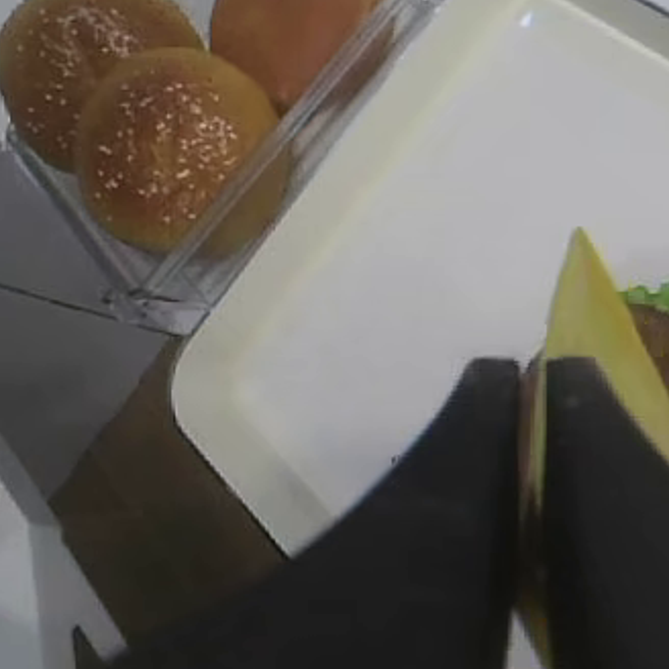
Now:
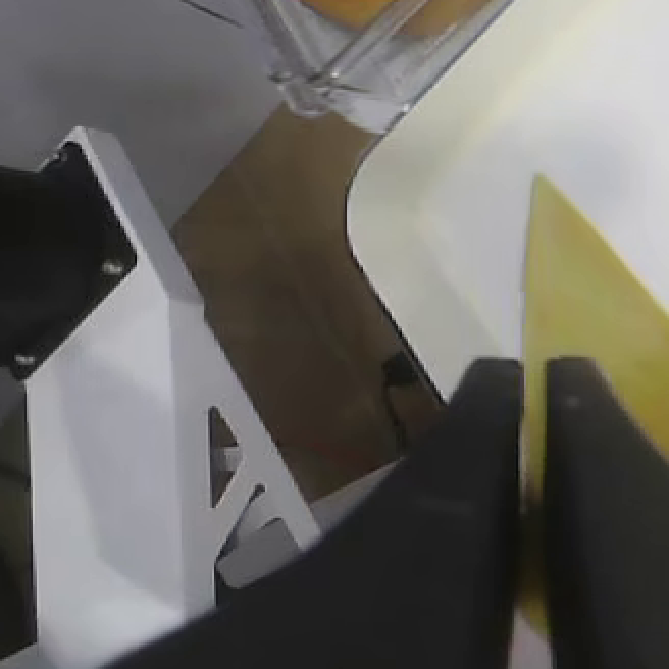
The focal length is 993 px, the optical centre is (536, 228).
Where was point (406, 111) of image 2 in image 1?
[212, 309]
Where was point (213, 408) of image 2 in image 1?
[77, 628]
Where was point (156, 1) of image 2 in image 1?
[6, 298]
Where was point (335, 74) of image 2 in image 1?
[150, 288]
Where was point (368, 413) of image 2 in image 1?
out of view
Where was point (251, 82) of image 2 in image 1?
[106, 365]
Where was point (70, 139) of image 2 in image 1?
out of view
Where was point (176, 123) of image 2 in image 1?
[31, 415]
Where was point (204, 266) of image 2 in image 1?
hidden
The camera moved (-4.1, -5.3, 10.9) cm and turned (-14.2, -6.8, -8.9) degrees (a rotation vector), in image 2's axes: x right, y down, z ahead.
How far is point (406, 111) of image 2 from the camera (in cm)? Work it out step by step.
Match in image 1: (212, 309)
Lens distortion: small
Without the rotation = (212, 309) rotated by (14.2, 6.8, 8.9) degrees = (345, 21)
Disparity in y = 21 − 111 = -90 px
Pixels from centre = 21 − 228 = -207 px
Depth = (focal length × move down − pixels from centre × move ahead) ÷ disparity = (993 × (-5.3) − (-207) × 10.9) ÷ (-90) = (-5262.9 − (-2256.3)) ÷ (-90) = -3006.6 ÷ (-90) = 33.4 cm
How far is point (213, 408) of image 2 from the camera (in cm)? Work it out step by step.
Match in image 1: (77, 628)
Lens distortion: small
Without the rotation = (77, 628) rotated by (14.2, 6.8, 8.9) degrees = (202, 294)
Disparity in y = 294 − 408 = -114 px
Pixels from centre = 294 − 228 = 66 px
Depth = (focal length × move down − pixels from centre × move ahead) ÷ disparity = (993 × (-5.3) − 66 × 10.9) ÷ (-114) = (-5262.9 − 719.4) ÷ (-114) = -5982.3 ÷ (-114) = 52.5 cm
